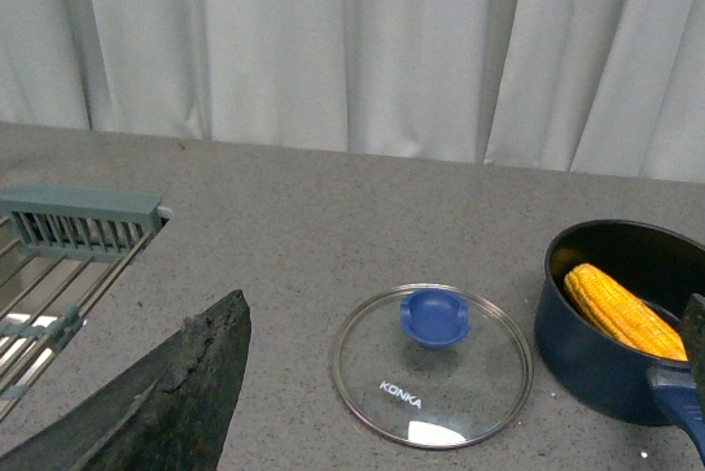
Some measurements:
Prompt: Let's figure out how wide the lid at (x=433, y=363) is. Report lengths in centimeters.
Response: The estimated width of the lid at (x=433, y=363) is 16.9 cm.

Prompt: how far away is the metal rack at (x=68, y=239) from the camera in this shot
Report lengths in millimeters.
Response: The depth of the metal rack at (x=68, y=239) is 644 mm.

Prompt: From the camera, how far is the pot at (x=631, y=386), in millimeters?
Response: Along the camera's viewing axis, the pot at (x=631, y=386) is 375 mm out.

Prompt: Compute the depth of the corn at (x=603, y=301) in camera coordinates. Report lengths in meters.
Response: The corn at (x=603, y=301) lies at roughly 0.430 m from the camera.

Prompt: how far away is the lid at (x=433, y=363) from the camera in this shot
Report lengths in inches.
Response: The depth of the lid at (x=433, y=363) is 17.3 in.

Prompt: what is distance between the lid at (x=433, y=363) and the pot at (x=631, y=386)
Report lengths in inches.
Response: Measured in 3D, the distance from the lid at (x=433, y=363) to the pot at (x=631, y=386) is 6.2 in.

